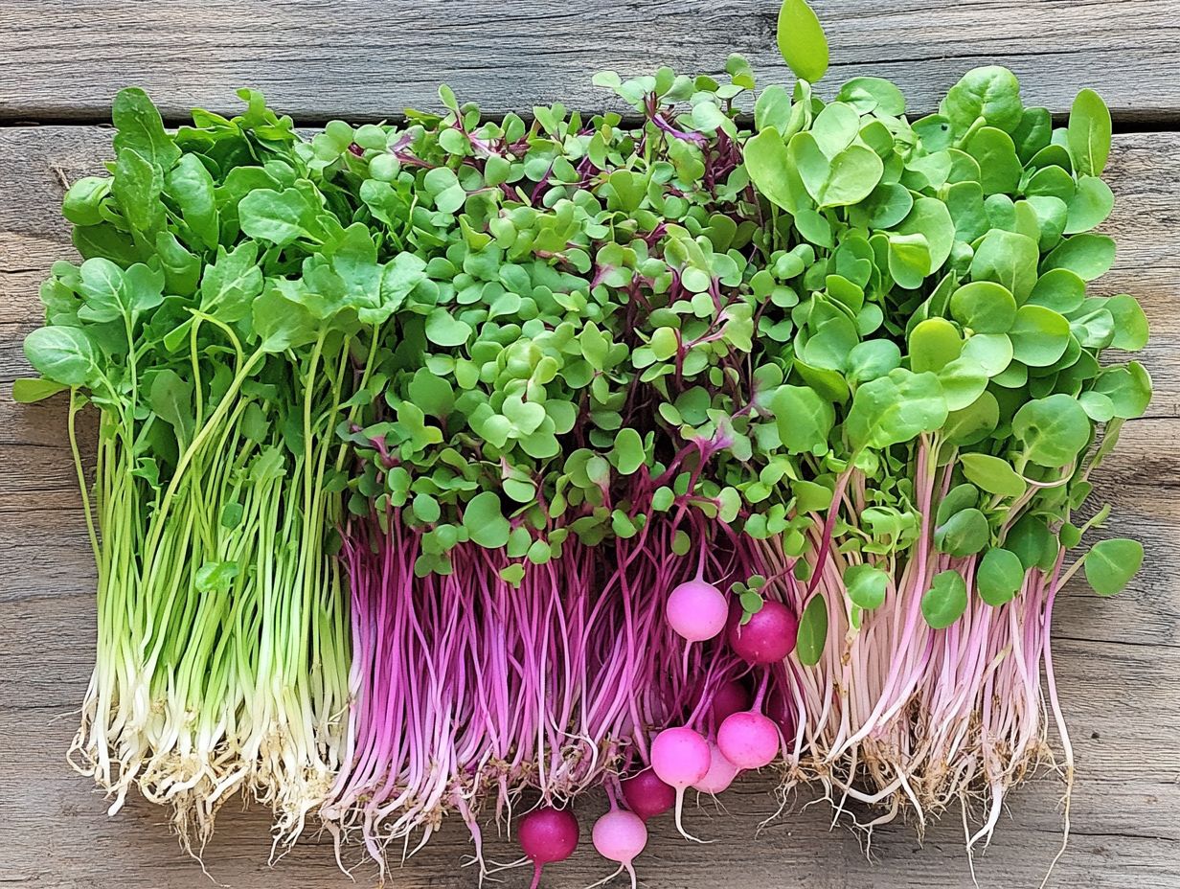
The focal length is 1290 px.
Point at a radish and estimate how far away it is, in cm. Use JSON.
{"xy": [680, 763], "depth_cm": 25.6}
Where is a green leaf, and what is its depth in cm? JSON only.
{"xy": [895, 409], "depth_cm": 23.3}
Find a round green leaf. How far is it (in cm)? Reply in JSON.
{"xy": [1052, 430], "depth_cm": 24.0}
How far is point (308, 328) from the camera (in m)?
0.249
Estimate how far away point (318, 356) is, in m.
0.253
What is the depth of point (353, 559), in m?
0.272
